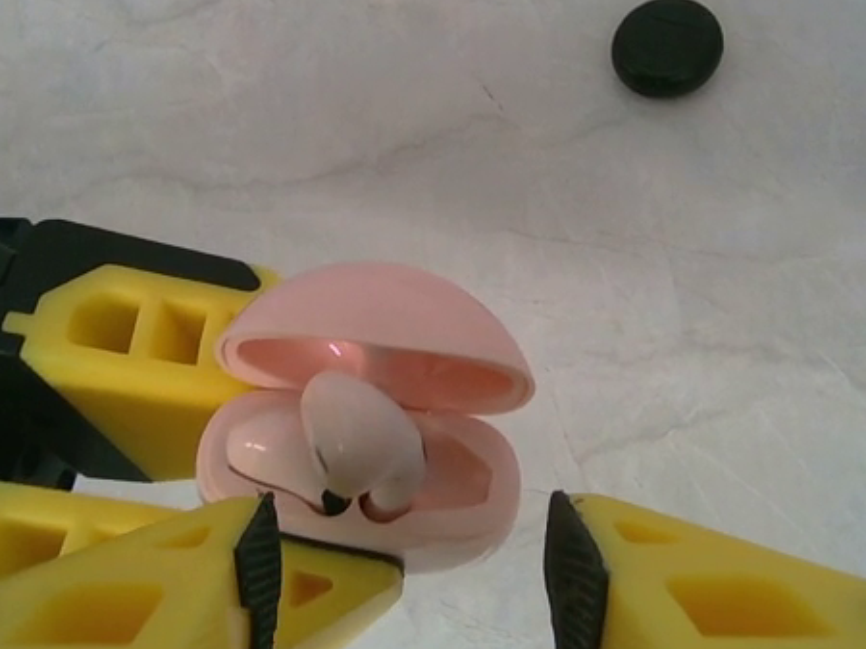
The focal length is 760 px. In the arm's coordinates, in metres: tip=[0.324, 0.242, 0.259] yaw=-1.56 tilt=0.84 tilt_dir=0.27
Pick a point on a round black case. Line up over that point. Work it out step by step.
Round black case: at (668, 45)
Going straight down, the gripper lands at: (455, 531)
Gap right in the image ~ 0.062 m
Gap up in the image ~ 0.205 m
Image right, in the arm's axes = (cos(yaw), sin(yaw)) = (cos(-1.56), sin(-1.56)) = (0.011, -1.000)
Image up, in the arm's axes = (-sin(yaw), cos(yaw)) = (1.000, 0.011)
Move = gap right * image right + gap up * image up = 0.062 * (0.011, -1.000) + 0.205 * (1.000, 0.011) = (0.206, -0.060) m
Goal = tip + move = (0.324, 0.242) + (0.206, -0.060) = (0.530, 0.182) m
Length of the move = sqrt(0.206**2 + (-0.060)**2) = 0.215 m
Lined up to begin with (within 0.02 m)? 0.215 >= 0.02, so no
